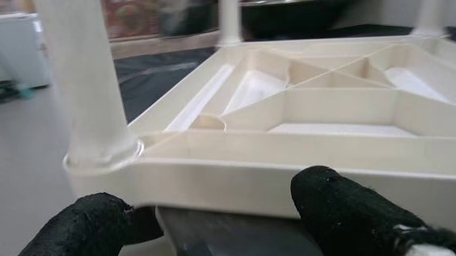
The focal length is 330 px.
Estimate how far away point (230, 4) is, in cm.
59.7
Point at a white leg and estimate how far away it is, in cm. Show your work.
Location: (232, 28)
Endpoints: (219, 10), (239, 10)
Apparent span = 239 - 219 = 20 px
Physical span ~ 3.7 cm
Depth = focal length * physical span / apparent span = 330 * 3.7 / 20 = 61.0 cm
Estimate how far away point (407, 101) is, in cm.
29.8
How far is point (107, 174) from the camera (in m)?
0.21
